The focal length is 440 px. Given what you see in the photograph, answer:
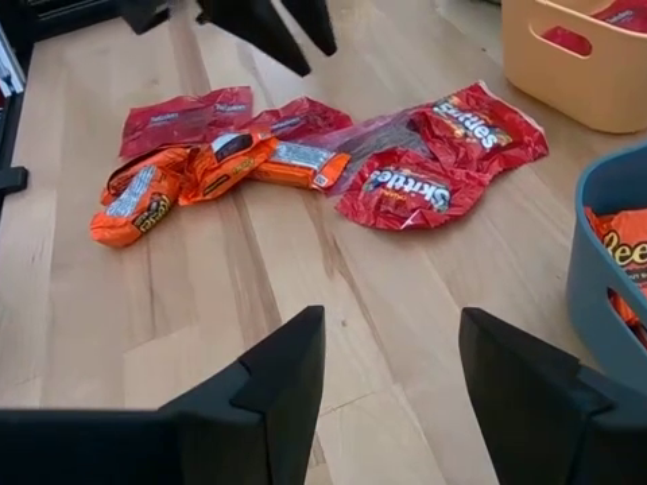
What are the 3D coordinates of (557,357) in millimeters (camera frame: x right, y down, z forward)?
(41, 20, 74)

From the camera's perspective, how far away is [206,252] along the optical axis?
29.6 centimetres

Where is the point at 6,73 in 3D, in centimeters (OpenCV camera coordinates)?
(-32.8, -17.5, 47.5)

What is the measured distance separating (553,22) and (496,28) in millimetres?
147

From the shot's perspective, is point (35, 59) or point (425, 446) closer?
point (425, 446)

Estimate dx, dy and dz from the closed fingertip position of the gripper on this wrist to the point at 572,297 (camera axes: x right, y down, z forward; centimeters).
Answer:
(10.3, 0.7, 9.6)

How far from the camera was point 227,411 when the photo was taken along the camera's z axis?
58 millimetres

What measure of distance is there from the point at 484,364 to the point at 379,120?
28.0 cm

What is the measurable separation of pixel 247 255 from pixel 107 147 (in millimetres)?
195

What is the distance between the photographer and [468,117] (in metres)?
0.30

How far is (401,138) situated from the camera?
12.55 inches

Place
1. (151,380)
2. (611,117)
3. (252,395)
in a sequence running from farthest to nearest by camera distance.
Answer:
(611,117) → (151,380) → (252,395)

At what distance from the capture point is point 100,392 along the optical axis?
249mm

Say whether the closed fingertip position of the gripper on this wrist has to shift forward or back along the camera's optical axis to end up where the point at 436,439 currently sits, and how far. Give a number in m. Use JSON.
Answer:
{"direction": "forward", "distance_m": 0.090}

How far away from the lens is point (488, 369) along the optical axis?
0.09 meters

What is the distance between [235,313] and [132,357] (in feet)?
0.20

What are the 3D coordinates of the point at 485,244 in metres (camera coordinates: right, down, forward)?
(0.098, 0.001, 0.257)

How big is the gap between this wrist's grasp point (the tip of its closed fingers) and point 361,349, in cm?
13.1

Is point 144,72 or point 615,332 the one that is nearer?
point 615,332

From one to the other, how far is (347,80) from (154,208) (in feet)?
0.64

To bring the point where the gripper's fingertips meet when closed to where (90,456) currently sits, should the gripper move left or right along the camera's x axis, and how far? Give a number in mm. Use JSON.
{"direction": "left", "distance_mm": 37}

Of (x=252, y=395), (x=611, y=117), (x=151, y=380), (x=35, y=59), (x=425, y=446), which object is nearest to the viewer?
(x=252, y=395)

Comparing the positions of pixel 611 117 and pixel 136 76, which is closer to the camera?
pixel 611 117

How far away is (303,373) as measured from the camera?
0.253 feet

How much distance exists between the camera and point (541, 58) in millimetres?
287

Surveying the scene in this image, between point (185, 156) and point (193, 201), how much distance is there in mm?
38

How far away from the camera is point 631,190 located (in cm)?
19.5
